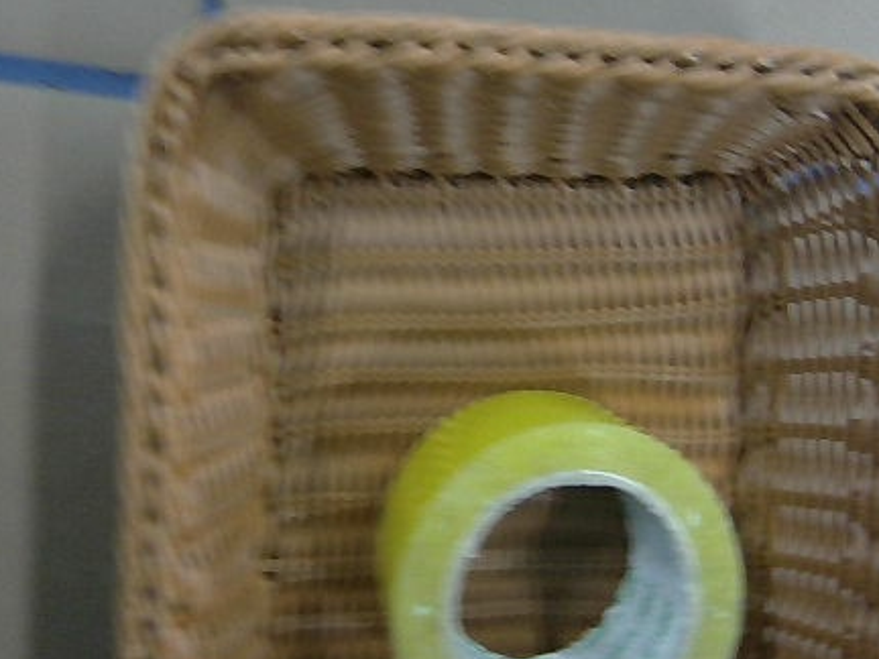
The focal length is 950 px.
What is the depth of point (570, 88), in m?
0.28
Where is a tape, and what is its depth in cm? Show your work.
Pixel: (660, 651)
Endpoints: (379, 551), (737, 551)
Apparent size = 737 - 379 = 358 px
Real size ≈ 11.5 cm
Depth = focal length × real size / apparent size = 950 × 11.5 / 358 = 30.5 cm
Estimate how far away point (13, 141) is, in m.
0.32
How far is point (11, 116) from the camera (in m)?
0.32
